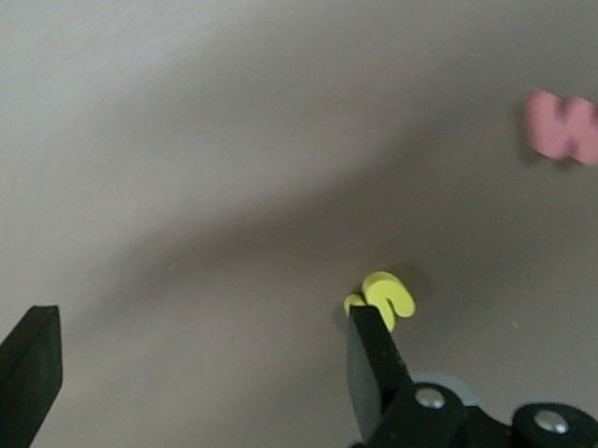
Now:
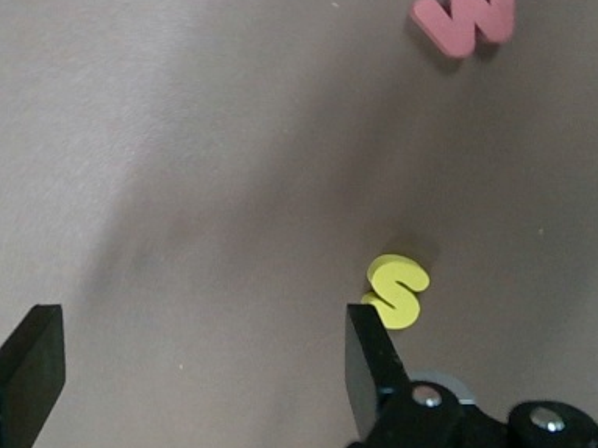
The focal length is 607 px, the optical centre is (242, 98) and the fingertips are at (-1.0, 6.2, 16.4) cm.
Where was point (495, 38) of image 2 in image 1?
[583, 159]
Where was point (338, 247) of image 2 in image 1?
[350, 251]
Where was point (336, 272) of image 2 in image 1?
[338, 276]
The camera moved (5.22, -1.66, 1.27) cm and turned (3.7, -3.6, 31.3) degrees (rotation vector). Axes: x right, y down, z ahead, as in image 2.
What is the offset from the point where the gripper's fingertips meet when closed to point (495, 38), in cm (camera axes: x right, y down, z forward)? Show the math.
In image 1: (583, 159)
Lens distortion: small
With the camera's turn undone = (583, 159) rotated by (-3.7, 3.6, -31.3) degrees = (625, -4)
Parallax in x = 625 - 495 = 130 px
Pixels from centre = 625 - 242 = 383 px
Depth = (focal length * move right - pixels from centre * move ahead) / parallax = (607 * 5.22 - 383 * 1.27) / 130 = (3168.54 - 486.41) / 130 = 2682.13 / 130 = 20.6 cm
Right of the camera = (x - centre x) * depth / focal length = (495 - 242) * 20.6 / 607 = 8.6 cm
Down from the camera = (y - centre y) * depth / focal length = (38 - 98) * 20.6 / 607 = -2.0 cm
From the fingertips = (right, down, depth) - fingertips = (8.6, -2.0, 20.6) - (-1.0, 6.2, 16.4) = (9.6, -8.2, 4.2) cm
Would closing now pinch that exact spot? no
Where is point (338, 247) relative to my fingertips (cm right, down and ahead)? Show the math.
In image 1: (350, 251)
Lens distortion: small
With the camera's turn undone = (350, 251) rotated by (-3.7, 3.6, -31.3) degrees = (467, 203)
Parallax in x = 467 - 338 = 129 px
Pixels from centre = 467 - 242 = 225 px
Depth = (focal length * move right - pixels from centre * move ahead) / parallax = (607 * 5.22 - 225 * 1.27) / 129 = (3168.54 - 285.75) / 129 = 2882.79 / 129 = 22.3 cm
Right of the camera = (x - centre x) * depth / focal length = (338 - 242) * 22.3 / 607 = 3.5 cm
Down from the camera = (y - centre y) * depth / focal length = (247 - 98) * 22.3 / 607 = 5.5 cm
From the fingertips = (right, down, depth) - fingertips = (3.5, 5.5, 22.3) - (-1.0, 6.2, 16.4) = (4.5, -0.7, 5.9) cm
Would closing now pinch that exact spot? no
